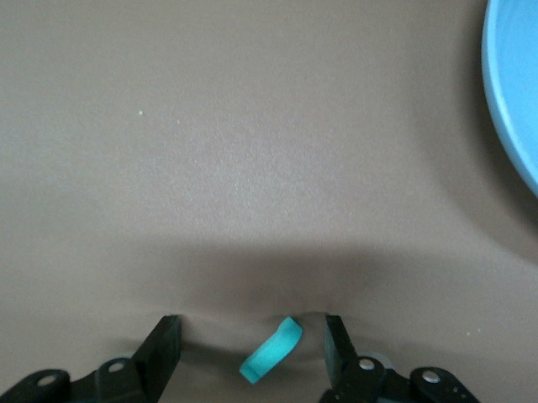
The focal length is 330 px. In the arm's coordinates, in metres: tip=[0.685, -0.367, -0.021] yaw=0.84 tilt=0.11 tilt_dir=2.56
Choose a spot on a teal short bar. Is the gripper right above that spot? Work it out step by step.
Teal short bar: pixel (271, 348)
Going straight down, the gripper lands at: (251, 328)
Offset right in the image ≈ 0.011 m
Offset up in the image ≈ 0.000 m
Image right, in the arm's axes = (cos(yaw), sin(yaw)) = (cos(0.84), sin(0.84)) = (0.667, 0.745)
Image up, in the arm's axes = (-sin(yaw), cos(yaw)) = (-0.745, 0.667)
Move = offset right × image right + offset up × image up = 0.011 × (0.667, 0.745) + 0.000 × (-0.745, 0.667) = (0.007, 0.008) m
Target = tip + move = (0.685, -0.367) + (0.007, 0.008) = (0.692, -0.359) m
Length of the move = √(0.007² + 0.008²) = 0.011 m
Lined up (within 0.02 m)? 0.011 < 0.02, so yes
